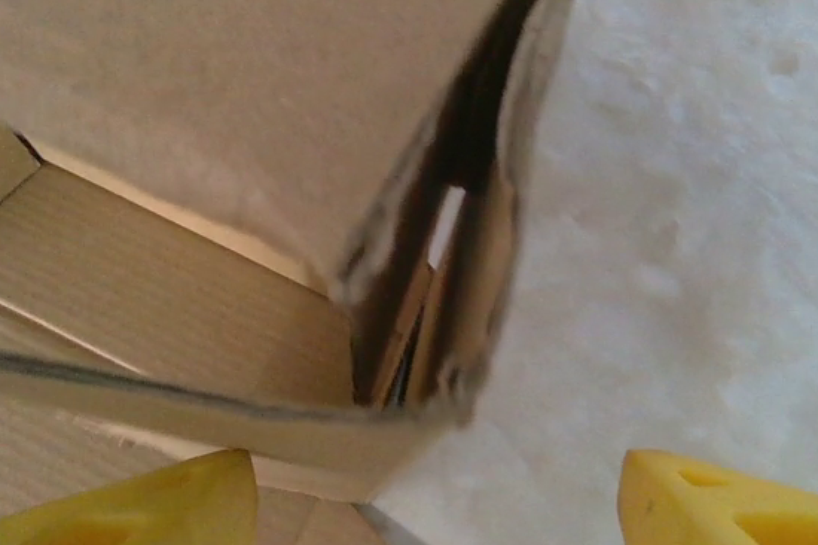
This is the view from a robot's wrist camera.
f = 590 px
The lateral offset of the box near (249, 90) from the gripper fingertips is 0.017 m left.
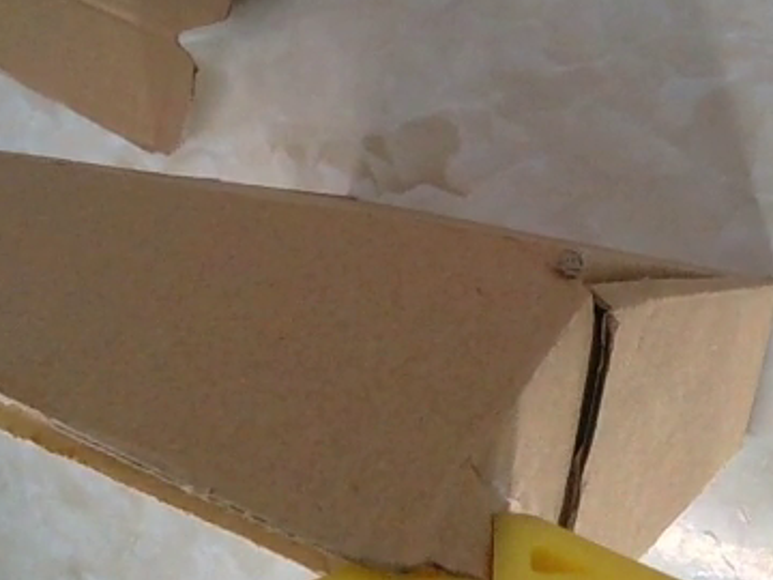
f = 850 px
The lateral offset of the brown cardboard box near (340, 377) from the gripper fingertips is 0.015 m left.
